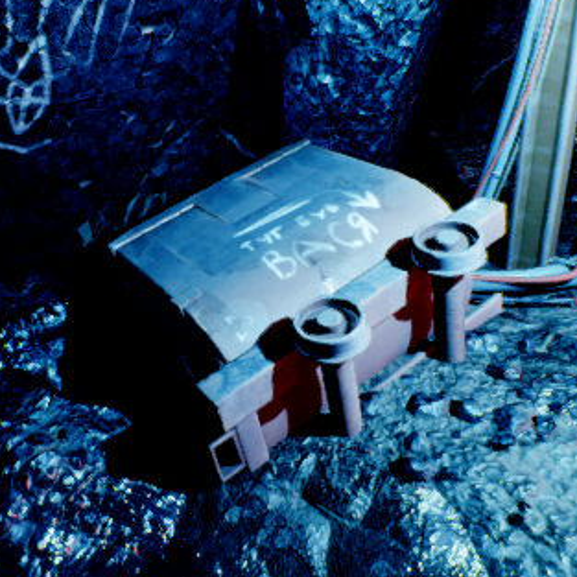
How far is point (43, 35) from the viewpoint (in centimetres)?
241

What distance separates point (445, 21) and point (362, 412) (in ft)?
7.99

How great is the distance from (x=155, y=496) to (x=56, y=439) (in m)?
0.49

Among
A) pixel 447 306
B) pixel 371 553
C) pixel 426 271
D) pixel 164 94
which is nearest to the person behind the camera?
pixel 371 553

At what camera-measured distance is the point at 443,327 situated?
277cm

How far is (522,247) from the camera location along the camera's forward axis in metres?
3.43

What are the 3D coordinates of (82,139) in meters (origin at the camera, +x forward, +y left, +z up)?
(3.02, 1.13, 0.81)

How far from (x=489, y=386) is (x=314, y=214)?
1.06 m

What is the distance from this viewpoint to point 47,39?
244 cm

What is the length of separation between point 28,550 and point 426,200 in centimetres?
225

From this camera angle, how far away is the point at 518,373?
278 centimetres

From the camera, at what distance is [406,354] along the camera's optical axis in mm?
2990

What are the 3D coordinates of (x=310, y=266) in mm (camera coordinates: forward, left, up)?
(2596, -77, 102)

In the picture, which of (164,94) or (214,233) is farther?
(164,94)

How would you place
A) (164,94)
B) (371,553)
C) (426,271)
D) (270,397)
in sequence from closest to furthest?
(371,553) < (270,397) < (426,271) < (164,94)

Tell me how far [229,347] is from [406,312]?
89 centimetres

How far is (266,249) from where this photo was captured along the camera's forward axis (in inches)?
105

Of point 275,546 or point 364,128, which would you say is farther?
point 364,128

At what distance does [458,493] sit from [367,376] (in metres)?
0.67

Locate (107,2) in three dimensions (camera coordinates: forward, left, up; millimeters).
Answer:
(2490, 817, 1292)

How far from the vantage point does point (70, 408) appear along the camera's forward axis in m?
2.57

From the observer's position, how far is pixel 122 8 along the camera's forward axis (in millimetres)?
2560

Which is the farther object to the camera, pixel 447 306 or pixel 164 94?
pixel 164 94
